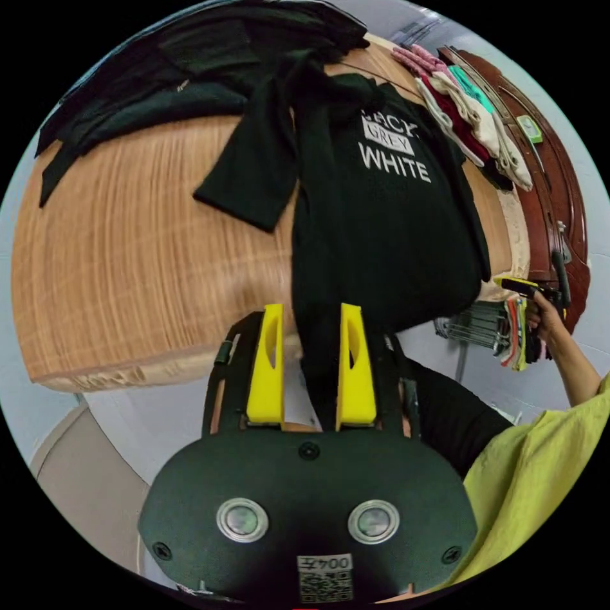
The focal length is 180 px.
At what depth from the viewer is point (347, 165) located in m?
0.268

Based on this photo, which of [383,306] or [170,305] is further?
[383,306]

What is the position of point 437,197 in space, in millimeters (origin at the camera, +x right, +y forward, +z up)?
(327, 332, 269)

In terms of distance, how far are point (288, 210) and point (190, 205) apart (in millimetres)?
155

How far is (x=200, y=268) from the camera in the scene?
9.35 inches

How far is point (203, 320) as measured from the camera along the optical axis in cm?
24.6

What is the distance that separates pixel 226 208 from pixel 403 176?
0.362 m

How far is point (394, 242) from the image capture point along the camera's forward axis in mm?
315

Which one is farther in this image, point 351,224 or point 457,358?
point 457,358

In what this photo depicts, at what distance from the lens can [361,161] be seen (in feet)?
0.898

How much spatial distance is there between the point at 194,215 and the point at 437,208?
509 millimetres

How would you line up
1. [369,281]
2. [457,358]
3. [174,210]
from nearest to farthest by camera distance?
[174,210] < [369,281] < [457,358]

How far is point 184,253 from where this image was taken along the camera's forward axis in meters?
0.229

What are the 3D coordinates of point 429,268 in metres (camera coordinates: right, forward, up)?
(0.278, 0.345, 0.084)

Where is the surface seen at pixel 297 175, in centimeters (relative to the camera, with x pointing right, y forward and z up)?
(-1.3, 25.6, 21.2)

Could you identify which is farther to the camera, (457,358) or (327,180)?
(457,358)

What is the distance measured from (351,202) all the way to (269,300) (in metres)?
0.216

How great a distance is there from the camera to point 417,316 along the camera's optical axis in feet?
1.232

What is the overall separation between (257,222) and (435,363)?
70.81 inches

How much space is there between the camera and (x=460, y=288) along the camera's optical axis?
0.388 m

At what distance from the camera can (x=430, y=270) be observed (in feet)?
1.140

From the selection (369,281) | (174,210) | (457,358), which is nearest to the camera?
(174,210)

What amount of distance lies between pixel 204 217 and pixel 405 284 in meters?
0.383
